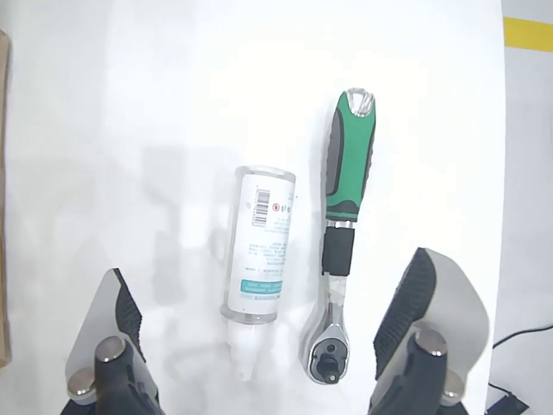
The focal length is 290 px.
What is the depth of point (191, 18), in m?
0.190
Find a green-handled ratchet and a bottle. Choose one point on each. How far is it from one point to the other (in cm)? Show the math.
Green-handled ratchet: at (323, 351), depth ≈ 19.6 cm
Bottle: at (258, 245), depth ≈ 18.2 cm
Gap across the image ≈ 8.4 cm
Depth gap = 19.6 - 18.2 = 1.4 cm
Distance = sqrt(gap across the image^2 + depth gap^2) = sqrt(8.4^2 + 1.4^2) = 8.5 cm
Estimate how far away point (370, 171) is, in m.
0.209
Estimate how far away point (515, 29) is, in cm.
87.3
